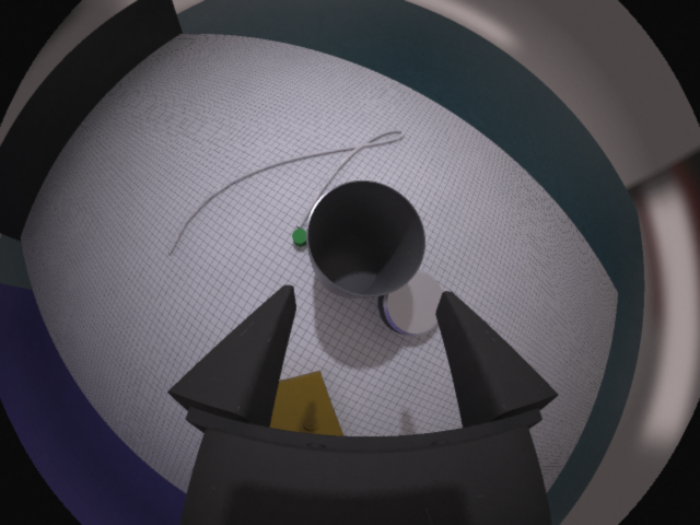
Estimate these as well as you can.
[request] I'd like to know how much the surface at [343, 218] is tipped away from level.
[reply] approximately 87 degrees
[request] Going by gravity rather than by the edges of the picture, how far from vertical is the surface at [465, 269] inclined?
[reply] approximately 90 degrees
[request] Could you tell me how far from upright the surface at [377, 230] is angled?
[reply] approximately 3 degrees
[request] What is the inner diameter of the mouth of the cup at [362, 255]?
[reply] approximately 95 millimeters
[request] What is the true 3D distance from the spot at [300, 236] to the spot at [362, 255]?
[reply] approximately 87 millimeters
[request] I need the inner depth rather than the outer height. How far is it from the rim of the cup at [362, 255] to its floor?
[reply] approximately 132 millimeters
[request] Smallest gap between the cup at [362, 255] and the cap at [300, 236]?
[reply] approximately 18 millimeters
